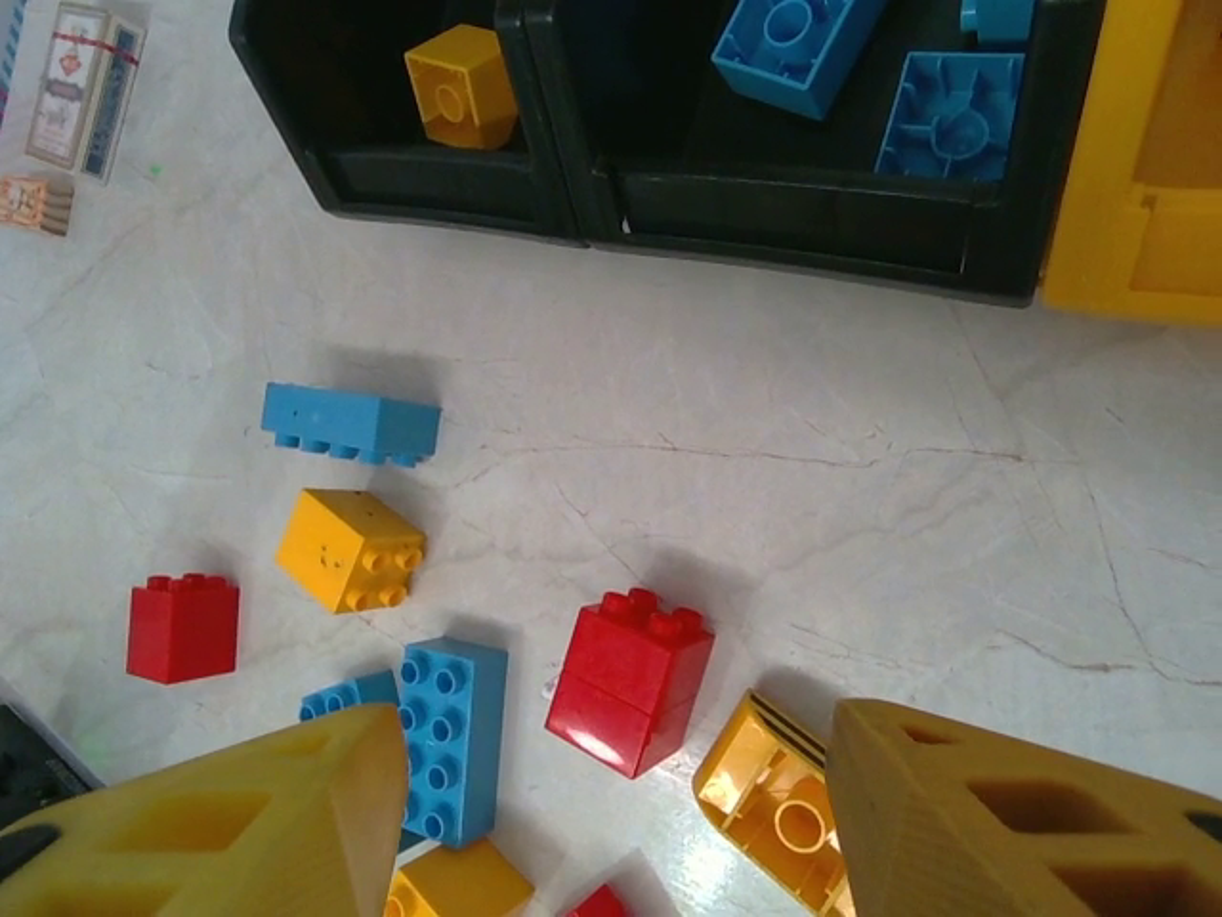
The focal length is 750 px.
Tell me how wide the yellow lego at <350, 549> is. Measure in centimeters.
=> About 4.8cm, judging by the image.
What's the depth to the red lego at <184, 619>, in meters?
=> It's about 0.319m away.
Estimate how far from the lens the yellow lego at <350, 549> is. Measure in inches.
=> 10.4in.
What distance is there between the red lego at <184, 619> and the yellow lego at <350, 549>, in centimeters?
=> They're about 11.2cm apart.
